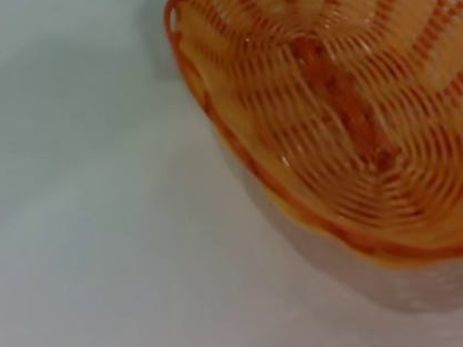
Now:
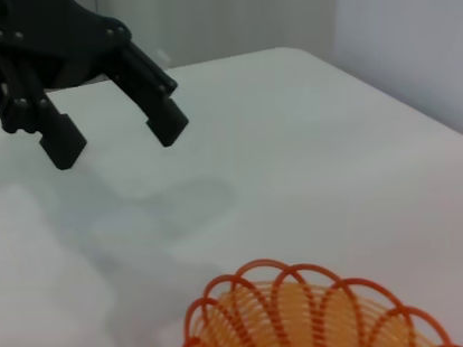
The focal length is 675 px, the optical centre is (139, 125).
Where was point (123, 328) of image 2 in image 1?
out of view
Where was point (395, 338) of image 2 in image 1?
out of view
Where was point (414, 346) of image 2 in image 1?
out of view
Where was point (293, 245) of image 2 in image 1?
out of view
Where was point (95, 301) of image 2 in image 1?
out of view
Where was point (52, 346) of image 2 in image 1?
[26, 15]
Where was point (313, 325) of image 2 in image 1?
out of view
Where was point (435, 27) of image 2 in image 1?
out of view
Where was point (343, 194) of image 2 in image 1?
out of view
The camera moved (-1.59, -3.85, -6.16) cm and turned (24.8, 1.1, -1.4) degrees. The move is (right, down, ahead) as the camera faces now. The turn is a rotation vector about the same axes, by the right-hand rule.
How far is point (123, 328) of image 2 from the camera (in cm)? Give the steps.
Match in image 1: out of view, so can't triangulate
Depth ≈ 44.4 cm
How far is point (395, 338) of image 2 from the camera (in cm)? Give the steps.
Match in image 1: out of view, so can't triangulate
Depth ≈ 36.6 cm
